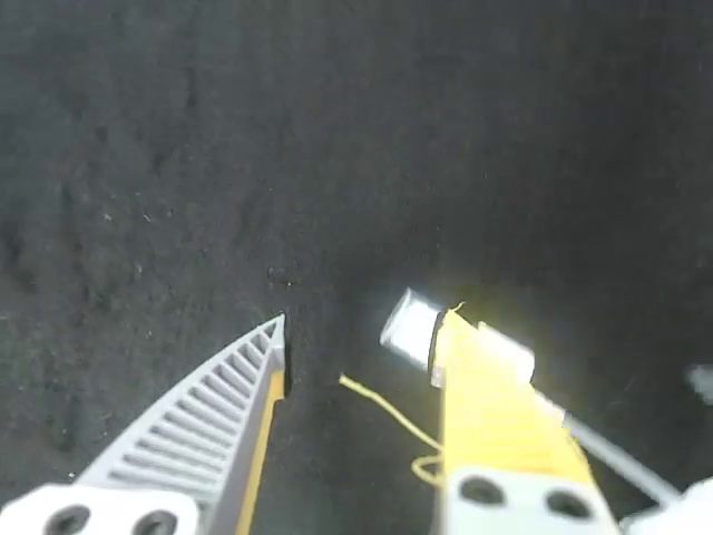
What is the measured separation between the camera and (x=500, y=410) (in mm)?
97

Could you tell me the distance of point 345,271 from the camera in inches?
5.98

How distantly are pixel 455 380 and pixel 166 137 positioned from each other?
0.342 feet

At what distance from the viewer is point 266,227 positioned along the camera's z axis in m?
0.15

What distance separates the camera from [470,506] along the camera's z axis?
72 millimetres

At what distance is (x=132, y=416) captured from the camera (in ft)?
0.51

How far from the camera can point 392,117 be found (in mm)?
147

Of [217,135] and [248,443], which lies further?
[217,135]

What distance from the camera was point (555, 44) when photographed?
5.73 inches

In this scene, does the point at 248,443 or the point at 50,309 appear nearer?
the point at 248,443

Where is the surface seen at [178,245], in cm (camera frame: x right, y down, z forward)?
(-4.9, -0.4, 15.1)

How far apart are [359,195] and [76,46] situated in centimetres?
9.0

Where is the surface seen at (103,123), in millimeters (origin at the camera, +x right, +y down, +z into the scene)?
(-68, -39, 146)

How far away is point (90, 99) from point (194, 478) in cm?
11.4

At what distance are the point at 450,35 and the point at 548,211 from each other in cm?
5.8

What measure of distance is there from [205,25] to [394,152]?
0.212ft

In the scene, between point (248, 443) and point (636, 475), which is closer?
point (248, 443)

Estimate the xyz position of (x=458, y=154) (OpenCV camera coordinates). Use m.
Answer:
(0.034, -0.031, 0.148)

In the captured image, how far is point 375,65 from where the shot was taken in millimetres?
146

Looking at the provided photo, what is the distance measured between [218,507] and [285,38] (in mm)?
122

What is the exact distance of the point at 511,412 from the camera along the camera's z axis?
0.315 feet
